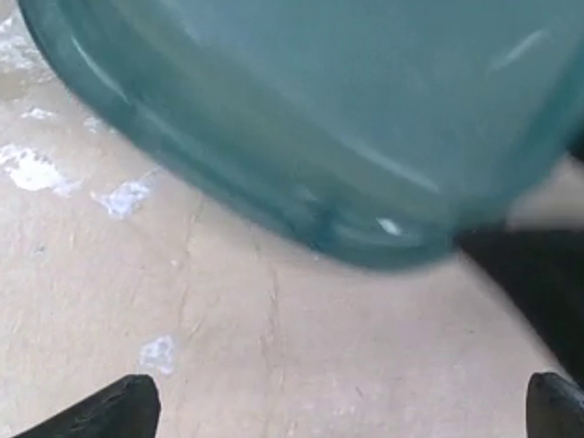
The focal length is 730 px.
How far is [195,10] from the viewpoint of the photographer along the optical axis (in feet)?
1.029

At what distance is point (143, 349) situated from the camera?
0.327 metres

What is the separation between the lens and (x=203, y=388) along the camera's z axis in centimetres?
33.4

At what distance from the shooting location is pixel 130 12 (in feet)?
1.019

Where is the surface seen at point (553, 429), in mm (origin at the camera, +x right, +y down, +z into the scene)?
(45, 36, 119)

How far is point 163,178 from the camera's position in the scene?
0.323 meters

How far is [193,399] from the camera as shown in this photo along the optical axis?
1.093 ft

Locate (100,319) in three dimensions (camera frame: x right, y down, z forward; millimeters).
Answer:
(-82, 43, 322)

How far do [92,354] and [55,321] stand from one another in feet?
0.069

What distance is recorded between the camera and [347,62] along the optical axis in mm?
328

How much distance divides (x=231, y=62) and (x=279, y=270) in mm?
94

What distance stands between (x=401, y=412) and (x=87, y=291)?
15.9cm

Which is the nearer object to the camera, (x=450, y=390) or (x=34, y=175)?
(x=34, y=175)

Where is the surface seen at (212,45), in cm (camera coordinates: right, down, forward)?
(-3.2, -7.2, 31.6)

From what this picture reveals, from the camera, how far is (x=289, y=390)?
0.342m

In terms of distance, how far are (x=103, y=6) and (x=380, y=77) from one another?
0.391 feet

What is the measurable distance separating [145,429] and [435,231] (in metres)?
0.228

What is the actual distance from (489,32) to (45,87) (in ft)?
0.645

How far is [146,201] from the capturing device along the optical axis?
1.057 ft

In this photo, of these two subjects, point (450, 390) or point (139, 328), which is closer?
point (139, 328)
